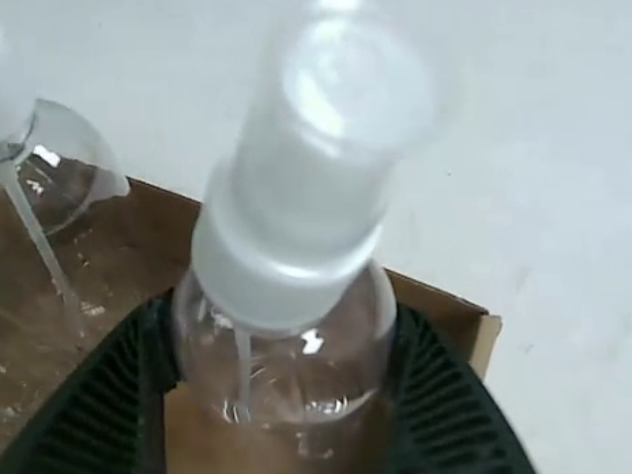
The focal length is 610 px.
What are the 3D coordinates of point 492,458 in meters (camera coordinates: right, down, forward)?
(0.026, 0.032, 0.091)

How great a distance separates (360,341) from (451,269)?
0.120 meters

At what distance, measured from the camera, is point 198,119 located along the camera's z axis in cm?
28.2

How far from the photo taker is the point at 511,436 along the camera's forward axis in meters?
0.095

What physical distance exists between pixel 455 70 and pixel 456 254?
0.101 m

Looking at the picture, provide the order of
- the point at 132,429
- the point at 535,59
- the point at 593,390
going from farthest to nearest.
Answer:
the point at 535,59 > the point at 593,390 > the point at 132,429

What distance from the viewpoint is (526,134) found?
27.2 cm

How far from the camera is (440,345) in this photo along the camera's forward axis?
0.119 meters

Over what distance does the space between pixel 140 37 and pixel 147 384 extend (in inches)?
9.65

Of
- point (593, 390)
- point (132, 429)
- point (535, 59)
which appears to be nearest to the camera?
point (132, 429)

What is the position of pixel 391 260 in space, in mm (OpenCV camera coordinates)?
(29, 9, 239)

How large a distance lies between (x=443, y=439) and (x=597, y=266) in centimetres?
16.4

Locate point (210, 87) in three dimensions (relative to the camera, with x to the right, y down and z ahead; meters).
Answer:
(-0.050, -0.071, 0.293)

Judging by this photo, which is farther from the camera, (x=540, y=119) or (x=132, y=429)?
(x=540, y=119)

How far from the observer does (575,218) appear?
247 millimetres

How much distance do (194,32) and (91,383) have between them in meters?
0.248

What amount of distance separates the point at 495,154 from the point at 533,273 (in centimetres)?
5.8

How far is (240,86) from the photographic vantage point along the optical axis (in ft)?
0.967

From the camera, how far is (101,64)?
299 mm

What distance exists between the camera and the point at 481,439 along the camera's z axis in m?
0.095

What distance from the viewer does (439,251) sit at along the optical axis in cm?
23.9

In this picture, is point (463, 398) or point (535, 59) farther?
point (535, 59)

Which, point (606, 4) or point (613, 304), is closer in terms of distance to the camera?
point (613, 304)
